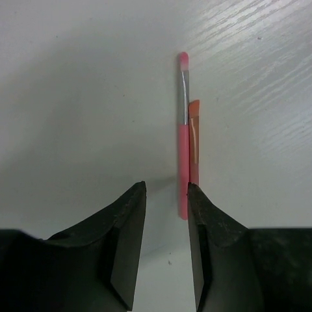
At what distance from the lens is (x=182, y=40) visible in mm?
135

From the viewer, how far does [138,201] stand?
116 millimetres

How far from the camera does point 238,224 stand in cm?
8.4

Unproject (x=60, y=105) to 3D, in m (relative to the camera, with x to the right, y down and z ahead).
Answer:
(-0.055, -0.029, 0.150)

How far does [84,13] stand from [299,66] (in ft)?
0.39

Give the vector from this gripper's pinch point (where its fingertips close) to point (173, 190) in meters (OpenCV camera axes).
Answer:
(0.006, 0.004, 0.019)

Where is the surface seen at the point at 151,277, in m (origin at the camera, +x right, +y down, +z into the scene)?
(-0.004, 0.094, 0.197)

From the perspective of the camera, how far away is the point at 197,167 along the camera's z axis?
0.16 m

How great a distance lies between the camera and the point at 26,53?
0.462ft

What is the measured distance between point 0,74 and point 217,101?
121 millimetres

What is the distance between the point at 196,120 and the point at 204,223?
79 millimetres

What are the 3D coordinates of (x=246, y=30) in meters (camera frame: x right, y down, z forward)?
(0.048, -0.067, 0.132)

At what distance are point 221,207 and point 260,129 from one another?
5.9 cm

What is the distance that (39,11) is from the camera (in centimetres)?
13.3

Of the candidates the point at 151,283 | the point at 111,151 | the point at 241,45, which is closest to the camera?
the point at 241,45

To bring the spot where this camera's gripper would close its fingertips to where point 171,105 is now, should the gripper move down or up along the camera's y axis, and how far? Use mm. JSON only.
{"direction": "up", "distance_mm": 48}

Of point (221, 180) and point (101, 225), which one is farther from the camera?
point (221, 180)

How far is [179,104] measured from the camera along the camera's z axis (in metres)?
0.15

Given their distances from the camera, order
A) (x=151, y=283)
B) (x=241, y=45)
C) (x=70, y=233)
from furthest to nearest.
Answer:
(x=151, y=283)
(x=241, y=45)
(x=70, y=233)

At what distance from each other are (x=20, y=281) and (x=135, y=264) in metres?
0.08

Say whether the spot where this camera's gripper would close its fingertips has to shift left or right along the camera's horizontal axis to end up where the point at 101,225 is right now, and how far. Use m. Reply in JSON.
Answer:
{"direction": "left", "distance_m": 0.024}

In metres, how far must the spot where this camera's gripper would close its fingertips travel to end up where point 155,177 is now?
0.02

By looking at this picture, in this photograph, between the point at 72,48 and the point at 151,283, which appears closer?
the point at 72,48

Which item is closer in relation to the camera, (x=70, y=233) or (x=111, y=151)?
(x=70, y=233)

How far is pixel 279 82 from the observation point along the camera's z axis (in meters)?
0.14

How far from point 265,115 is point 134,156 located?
0.275ft

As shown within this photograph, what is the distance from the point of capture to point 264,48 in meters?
0.14
